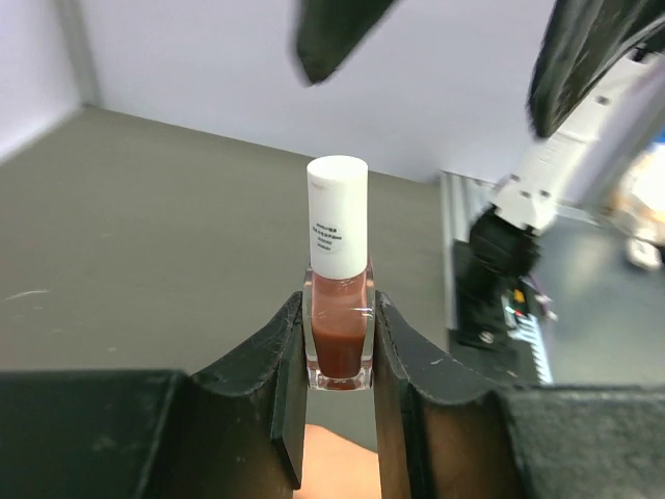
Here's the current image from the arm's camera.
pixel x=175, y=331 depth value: 18.2 inches
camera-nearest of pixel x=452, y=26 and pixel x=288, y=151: Pixel x=452, y=26
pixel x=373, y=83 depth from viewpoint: 28.0 inches
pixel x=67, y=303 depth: 18.3 inches
